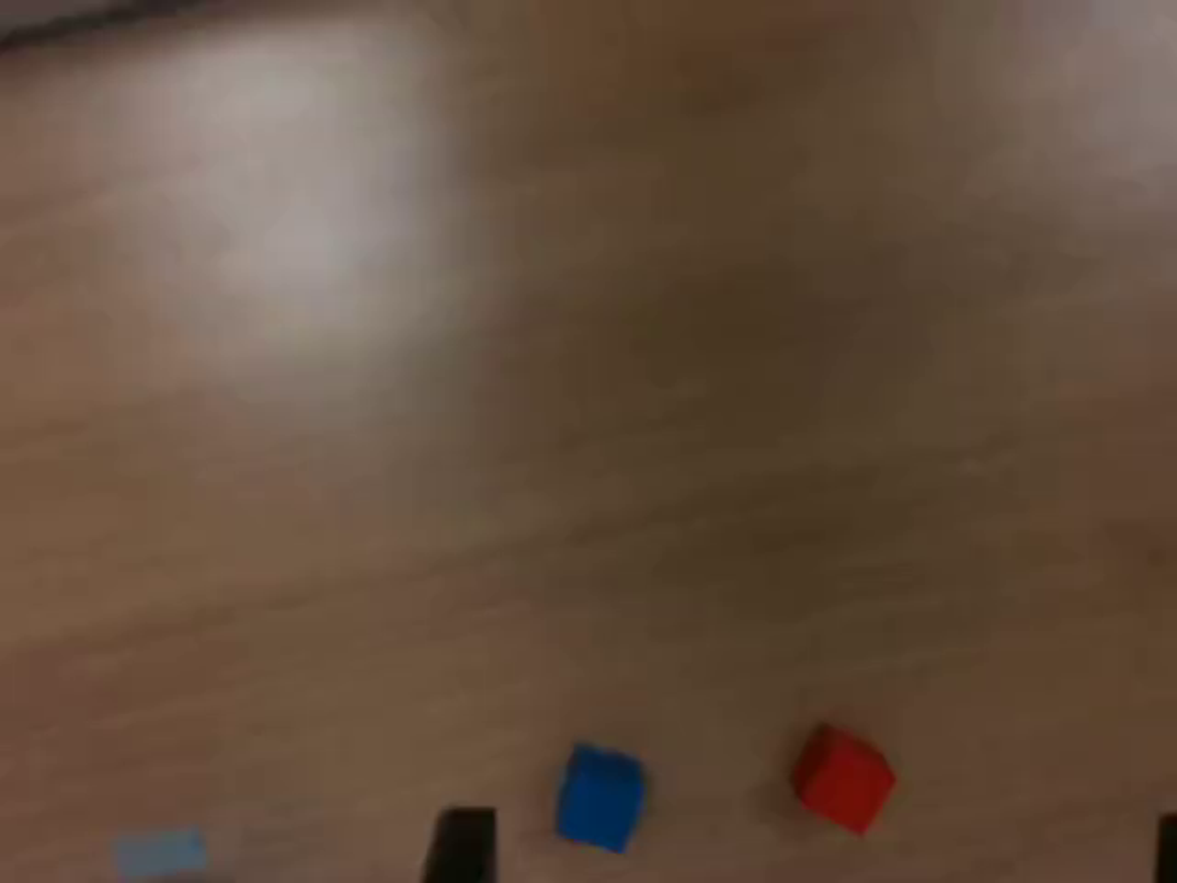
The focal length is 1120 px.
**What does the dark-blue cube at pixel [602, 791] measure across (inches)?**
1.1 in

**Judging by the image, how wide do you think the red cube at pixel [843, 780] is (inches)?**
1.3 in

**what is distance of the red cube at pixel [843, 780] to the camera
I need it in inches.**
15.7 in

**Tell me the distance between the camera and the dark-blue cube at pixel [602, 791]. I need it in inches.**
15.6 in

